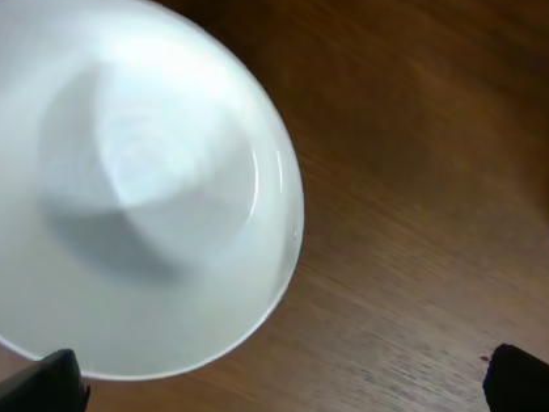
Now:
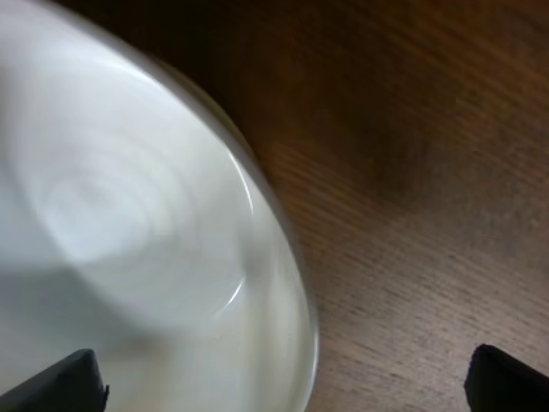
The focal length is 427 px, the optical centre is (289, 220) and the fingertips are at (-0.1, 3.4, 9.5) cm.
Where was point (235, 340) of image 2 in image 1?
[240, 267]
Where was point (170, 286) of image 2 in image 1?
[194, 226]
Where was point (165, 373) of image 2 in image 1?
[185, 295]
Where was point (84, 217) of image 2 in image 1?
[138, 170]
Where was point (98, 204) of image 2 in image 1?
[149, 160]
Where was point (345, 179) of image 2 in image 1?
[321, 148]
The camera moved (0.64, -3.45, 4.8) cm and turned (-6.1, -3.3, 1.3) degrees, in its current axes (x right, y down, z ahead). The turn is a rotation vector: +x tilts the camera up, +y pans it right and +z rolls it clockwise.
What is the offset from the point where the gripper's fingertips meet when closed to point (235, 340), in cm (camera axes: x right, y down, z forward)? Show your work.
In image 1: (240, 267)
Lens distortion: small
Corrected for the turn = (240, 267) rotated by (6.1, 3.3, -1.3) degrees = (266, 222)
Parallax in y = 222 - 340 = -118 px
Pixels from centre = 222 - 220 = 2 px
Depth = (focal length * move down - pixels from centre * move ahead) / parallax = (427 * (-3.45) - 2 * 4.8) / (-118) = (-1473.15 - 9.6) / (-118) = -1482.75 / (-118) = 12.6 cm
Right of the camera = (x - centre x) * depth / focal length = (235 - 289) * 12.6 / 427 = -1.6 cm
Down from the camera = (y - centre y) * depth / focal length = (340 - 220) * 12.6 / 427 = 3.5 cm
From the fingertips = (right, down, depth) - fingertips = (-1.6, 3.5, 12.6) - (-0.1, 3.4, 9.5) = (-1.5, 0.1, 3.1) cm
Is that point where the fingertips would close? no
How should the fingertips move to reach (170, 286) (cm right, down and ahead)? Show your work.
In image 1: (194, 226)
Lens distortion: small
Corrected for the turn = (194, 226) rotated by (6.1, 3.3, -1.3) degrees = (219, 182)
Parallax in y = 182 - 286 = -104 px
Pixels from centre = 182 - 220 = -38 px
Depth = (focal length * move down - pixels from centre * move ahead) / parallax = (427 * (-3.45) - (-38) * 4.8) / (-104) = (-1473.15 - (-182.4)) / (-104) = -1290.75 / (-104) = 12.4 cm
Right of the camera = (x - centre x) * depth / focal length = (170 - 289) * 12.4 / 427 = -3.5 cm
Down from the camera = (y - centre y) * depth / focal length = (286 - 220) * 12.4 / 427 = 1.9 cm
From the fingertips = (right, down, depth) - fingertips = (-3.5, 1.9, 12.4) - (-0.1, 3.4, 9.5) = (-3.4, -1.5, 2.9) cm
Is that point where the fingertips would close? no
